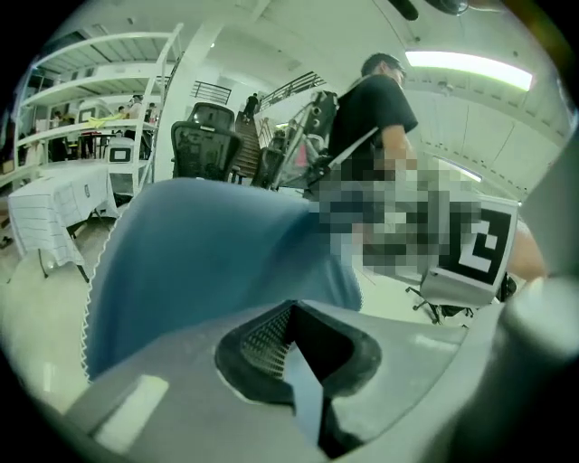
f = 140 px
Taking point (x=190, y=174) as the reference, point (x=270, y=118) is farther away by 362.3 centimeters.
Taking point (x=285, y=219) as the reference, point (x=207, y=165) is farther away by 66.5 centimeters.
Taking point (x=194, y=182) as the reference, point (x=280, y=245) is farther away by 5.9 centimeters.
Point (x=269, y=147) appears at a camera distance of 123.3 centimeters.
